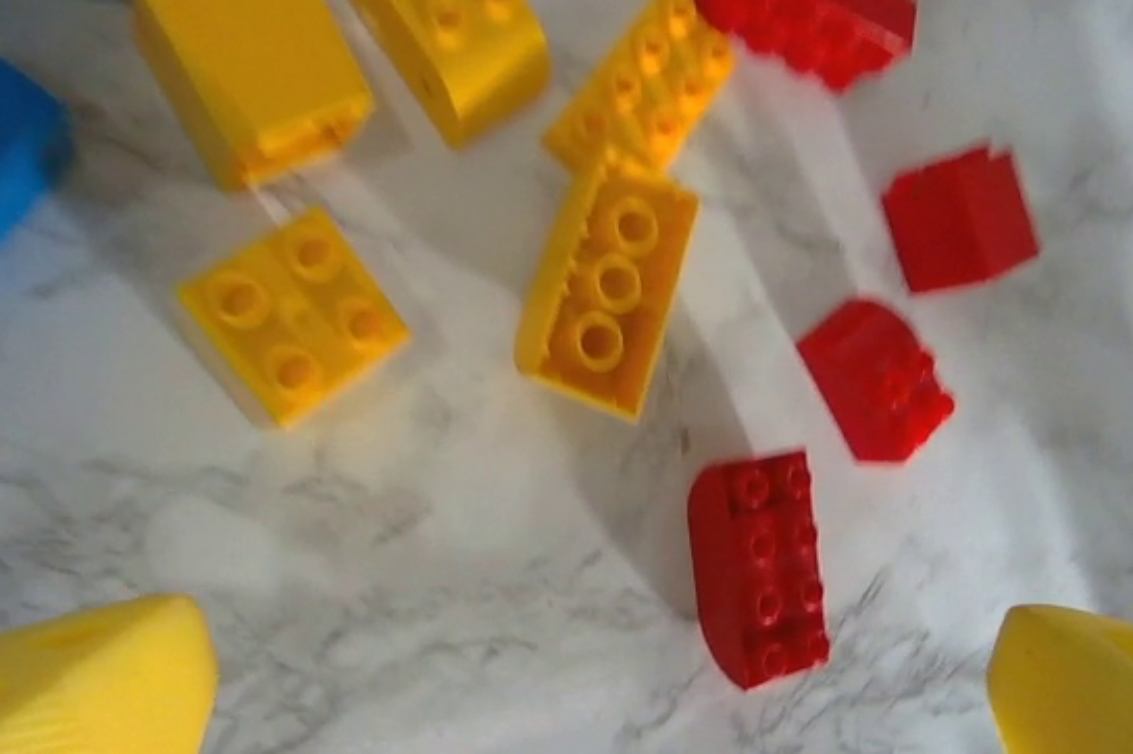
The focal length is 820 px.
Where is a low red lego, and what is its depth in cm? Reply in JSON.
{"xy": [871, 369], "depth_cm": 25.0}
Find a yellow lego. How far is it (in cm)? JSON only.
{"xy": [242, 42], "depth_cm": 15.8}
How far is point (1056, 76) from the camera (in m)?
0.338
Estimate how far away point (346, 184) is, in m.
0.198
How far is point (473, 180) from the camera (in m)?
0.213
